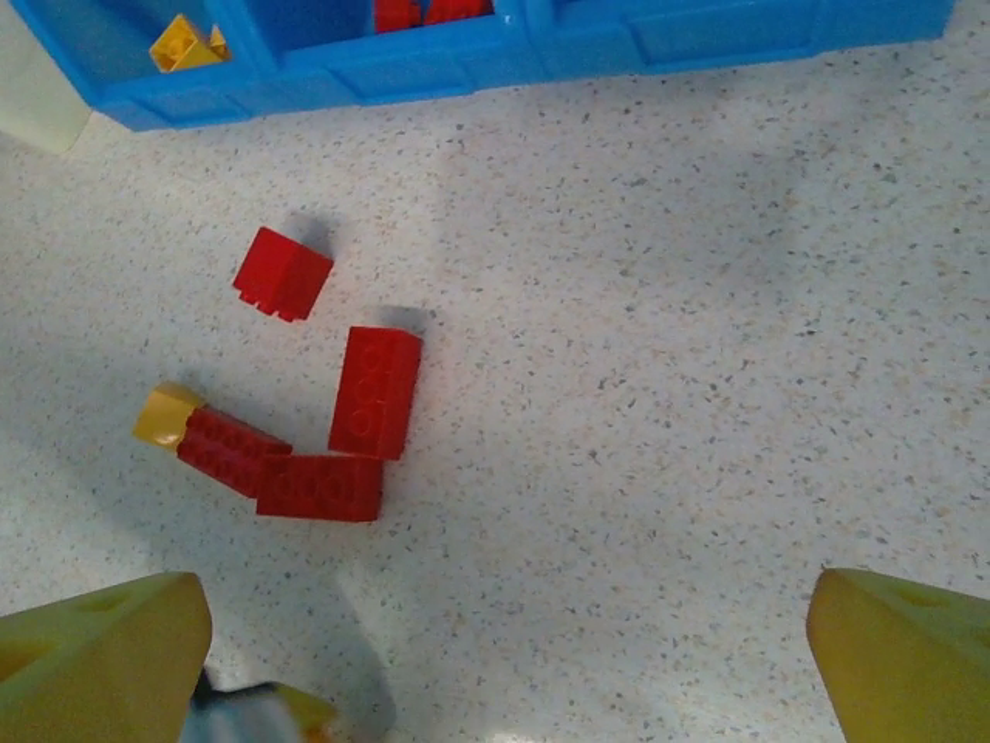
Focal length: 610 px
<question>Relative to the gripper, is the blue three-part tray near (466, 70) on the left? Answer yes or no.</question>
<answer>Yes</answer>
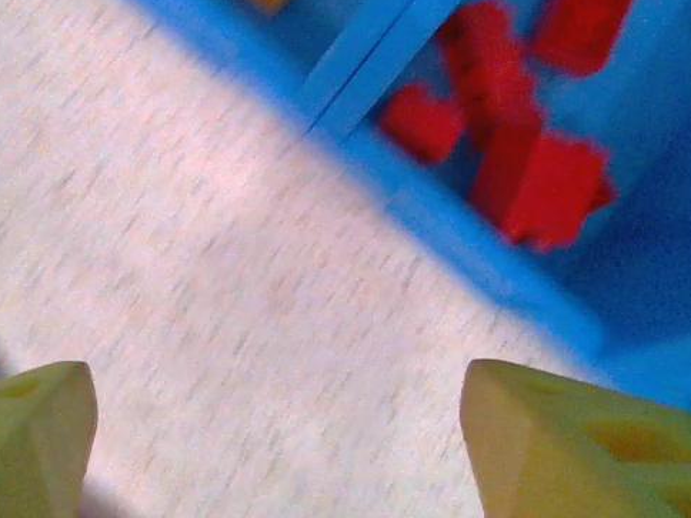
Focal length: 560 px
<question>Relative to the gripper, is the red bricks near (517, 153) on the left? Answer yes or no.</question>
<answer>No</answer>
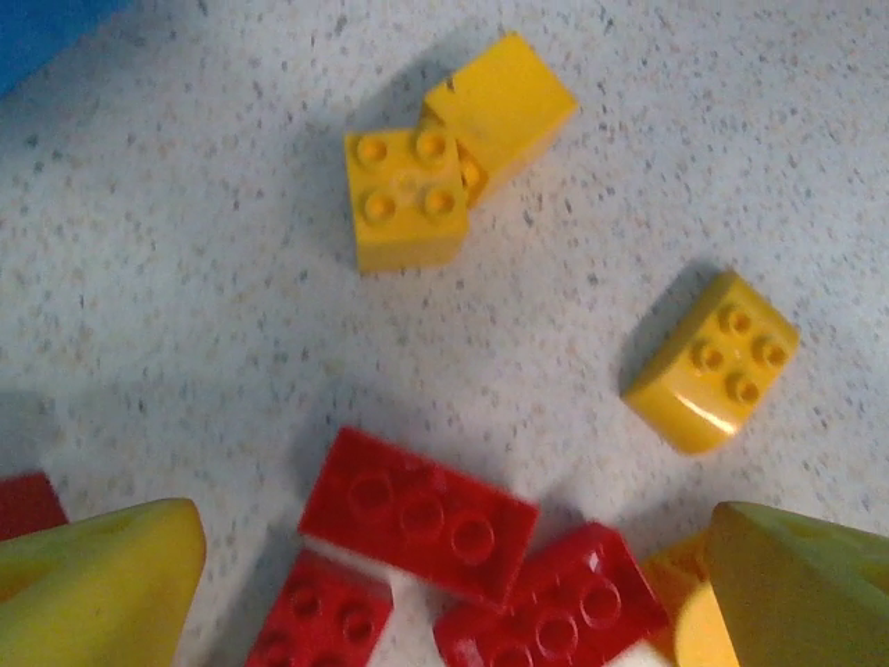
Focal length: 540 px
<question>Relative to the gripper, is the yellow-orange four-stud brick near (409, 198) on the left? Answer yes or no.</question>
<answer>Yes</answer>
